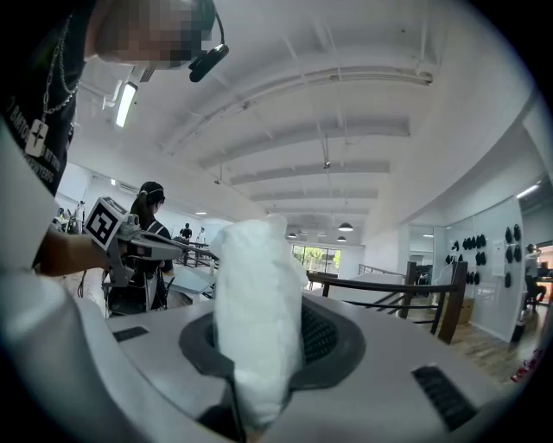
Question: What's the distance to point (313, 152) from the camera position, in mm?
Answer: 3039mm.

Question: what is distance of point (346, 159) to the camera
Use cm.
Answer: 303.0cm.

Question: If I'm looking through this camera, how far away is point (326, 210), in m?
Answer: 5.937m.

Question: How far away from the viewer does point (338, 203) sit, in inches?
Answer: 212.3in.

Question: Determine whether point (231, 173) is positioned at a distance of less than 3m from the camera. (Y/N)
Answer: N.

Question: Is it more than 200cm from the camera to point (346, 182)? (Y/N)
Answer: Y.

